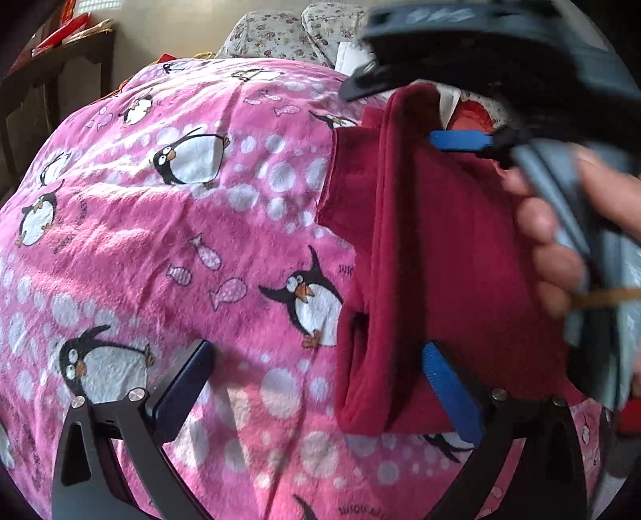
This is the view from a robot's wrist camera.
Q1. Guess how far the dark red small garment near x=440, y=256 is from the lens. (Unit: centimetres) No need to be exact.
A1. 12 centimetres

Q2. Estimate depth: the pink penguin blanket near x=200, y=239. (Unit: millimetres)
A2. 121 millimetres

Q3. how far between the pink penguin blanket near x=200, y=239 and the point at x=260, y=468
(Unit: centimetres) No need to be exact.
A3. 12 centimetres

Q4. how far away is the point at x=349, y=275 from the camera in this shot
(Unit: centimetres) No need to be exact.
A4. 15 centimetres

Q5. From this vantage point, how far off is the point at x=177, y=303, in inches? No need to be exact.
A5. 4 inches

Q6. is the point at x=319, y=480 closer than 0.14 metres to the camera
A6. yes

